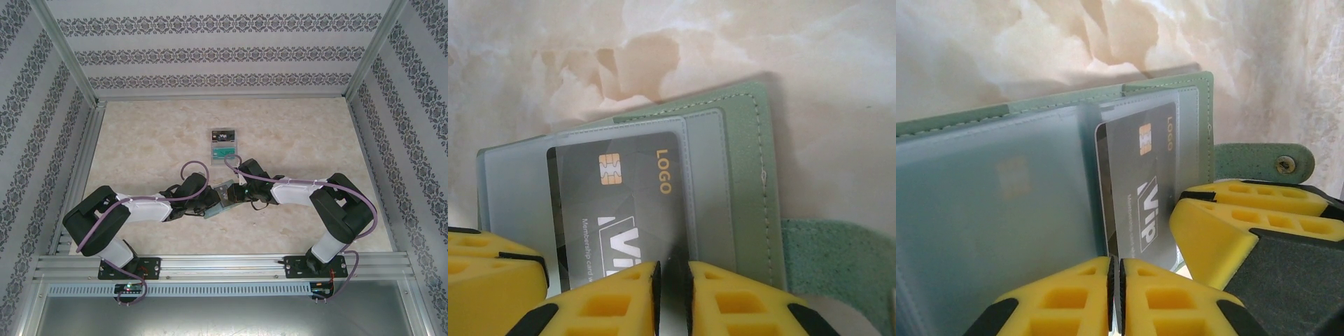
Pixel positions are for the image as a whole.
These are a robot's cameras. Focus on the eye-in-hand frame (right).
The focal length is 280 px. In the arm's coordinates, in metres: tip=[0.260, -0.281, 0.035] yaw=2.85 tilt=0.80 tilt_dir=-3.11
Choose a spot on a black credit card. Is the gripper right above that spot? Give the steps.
Black credit card: at (1141, 175)
Where the gripper would land: (1097, 258)
Gap right in the picture ≈ 0.022 m
Gap up in the picture ≈ 0.028 m
Picture right, in the arm's axes = (cos(yaw), sin(yaw)) = (cos(2.85), sin(2.85)) = (-0.958, 0.287)
Picture up, in the arm's axes = (-sin(yaw), cos(yaw)) = (-0.287, -0.958)
Move = gap right × picture right + gap up × picture up = 0.022 × (-0.958, 0.287) + 0.028 × (-0.287, -0.958) = (-0.029, -0.021) m
New position = tip + move = (0.260, -0.281) + (-0.029, -0.021) = (0.231, -0.302) m
Distance to move = √((-0.029)² + (-0.021)²) = 0.036 m
Lined up (within 0.02 m)? 0.036 ≥ 0.02, so no
